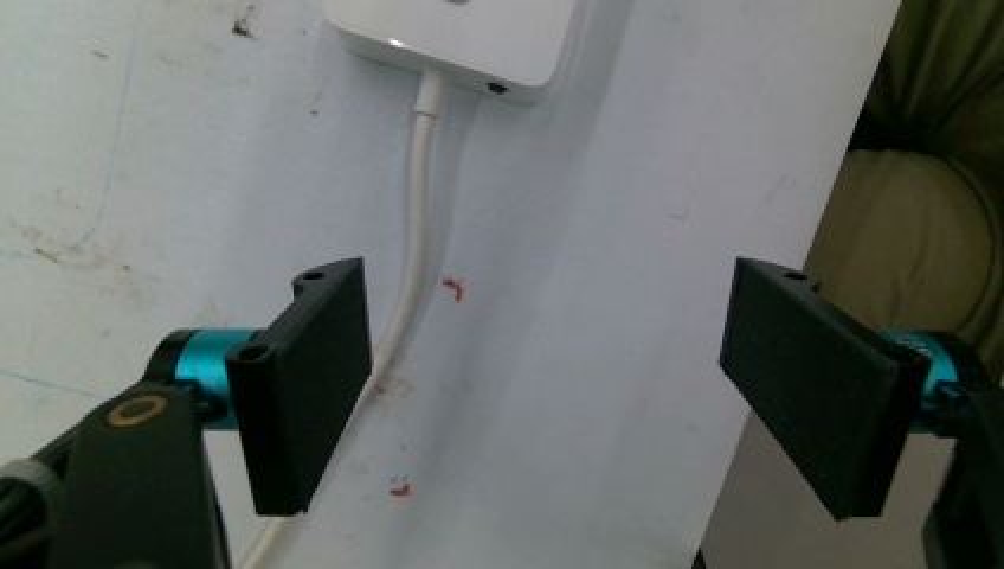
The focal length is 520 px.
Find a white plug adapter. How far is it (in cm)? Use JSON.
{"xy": [493, 41], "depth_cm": 18.2}
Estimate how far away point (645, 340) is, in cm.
22.8
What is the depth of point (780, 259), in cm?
22.5
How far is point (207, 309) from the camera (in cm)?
22.0
